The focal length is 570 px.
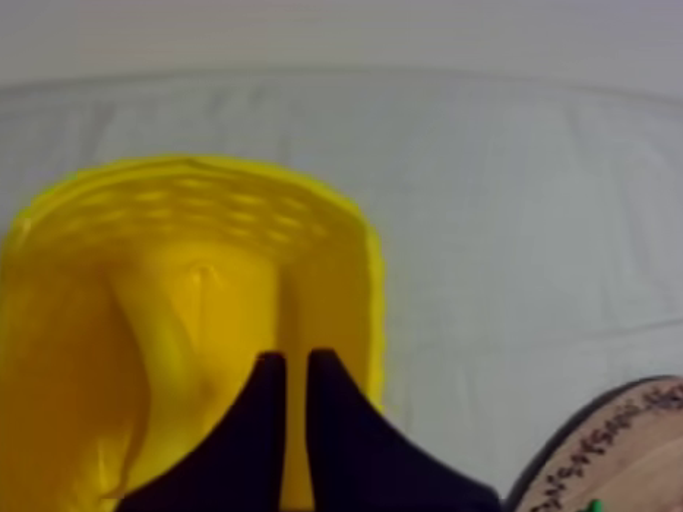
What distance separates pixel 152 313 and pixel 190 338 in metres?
0.029

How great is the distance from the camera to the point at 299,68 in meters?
0.421

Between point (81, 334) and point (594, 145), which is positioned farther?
point (594, 145)

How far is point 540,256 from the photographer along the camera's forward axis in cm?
41.4

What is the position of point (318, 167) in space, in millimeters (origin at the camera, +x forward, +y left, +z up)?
(405, 17, 64)

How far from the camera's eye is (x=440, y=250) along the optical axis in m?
0.403

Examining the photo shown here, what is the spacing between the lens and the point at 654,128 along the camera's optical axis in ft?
1.547

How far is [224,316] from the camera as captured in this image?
0.353 metres

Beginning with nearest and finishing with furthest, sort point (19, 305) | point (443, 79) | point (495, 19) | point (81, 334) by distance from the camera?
point (19, 305) → point (81, 334) → point (495, 19) → point (443, 79)

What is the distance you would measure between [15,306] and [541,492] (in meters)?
0.353

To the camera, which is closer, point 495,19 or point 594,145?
point 495,19

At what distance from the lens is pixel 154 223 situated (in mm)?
324

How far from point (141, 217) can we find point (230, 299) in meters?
0.081

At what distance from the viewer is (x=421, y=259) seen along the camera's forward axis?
1.309 ft

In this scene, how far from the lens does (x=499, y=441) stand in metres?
0.371

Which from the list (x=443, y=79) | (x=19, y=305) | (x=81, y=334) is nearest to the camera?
(x=19, y=305)

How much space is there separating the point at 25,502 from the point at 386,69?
1.281ft

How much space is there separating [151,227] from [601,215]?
0.348m

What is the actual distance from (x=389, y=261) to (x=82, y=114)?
25.4 cm

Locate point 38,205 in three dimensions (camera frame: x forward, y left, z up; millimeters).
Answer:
(244, 145, 25)

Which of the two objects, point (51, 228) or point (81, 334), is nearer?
point (51, 228)

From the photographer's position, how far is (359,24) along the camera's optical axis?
0.383 metres

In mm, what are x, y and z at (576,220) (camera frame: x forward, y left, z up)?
(428, -190, 29)
